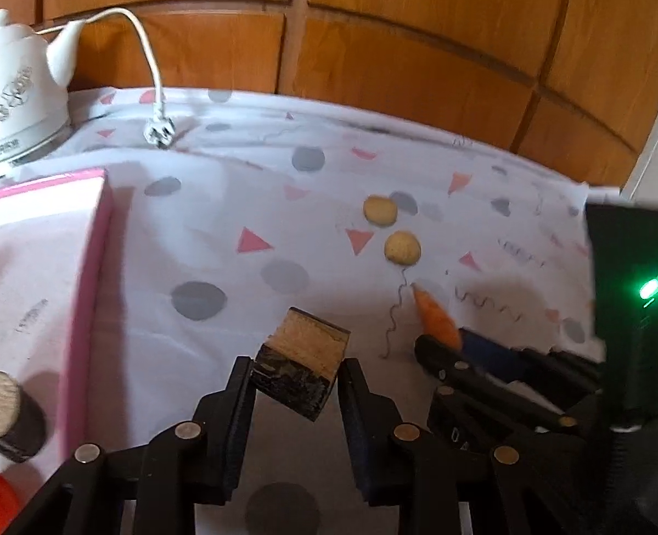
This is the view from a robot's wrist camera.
Query: Does the point at (355, 277) appear deeper in the image than the point at (287, 185)?
(A) Yes (B) No
Result: (B)
Query: Quick sanity check: the point at (124, 329) more than 7.7 centimeters out from the camera?
(A) Yes (B) No
Result: (A)
Query: If I'm looking through this camera, how far away is the point at (481, 56)?
(A) 18.3 centimeters (B) 38.9 centimeters
Result: (B)
Query: Range to the point at (266, 512)?
(A) 10.8 centimeters (B) 18.1 centimeters
Result: (A)
Query: what is distance of the point at (148, 242) to the camera
(A) 11.4 centimeters (B) 19.9 centimeters
Result: (B)
Query: Determine the distance from the point at (355, 277) to the point at (287, 185).
(A) 47.4 centimeters (B) 23.3 centimeters (C) 11.5 centimeters (D) 5.6 centimeters
Result: (C)
Query: Need depth of the point at (105, 298) from the camera.
(A) 16.0 centimeters (B) 23.7 centimeters (C) 10.7 centimeters (D) 35.2 centimeters
Result: (A)
